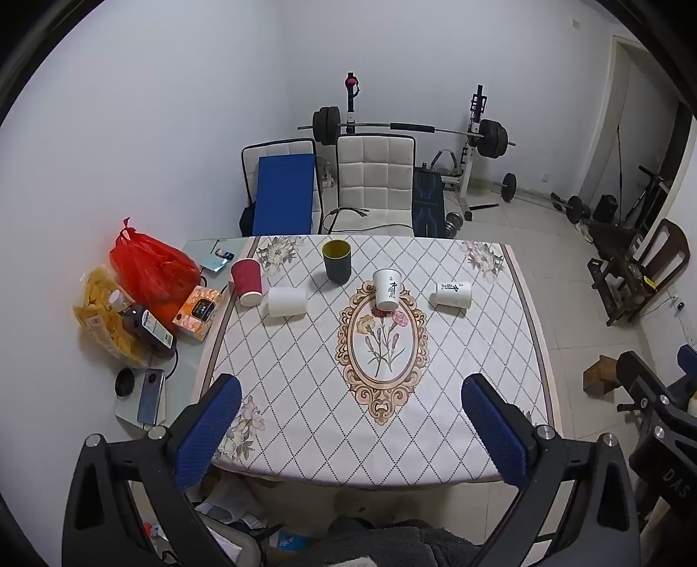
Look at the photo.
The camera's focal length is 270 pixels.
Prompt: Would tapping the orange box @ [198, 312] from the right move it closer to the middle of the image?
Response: No.

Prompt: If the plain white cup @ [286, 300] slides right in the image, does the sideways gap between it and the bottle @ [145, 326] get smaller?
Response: No.

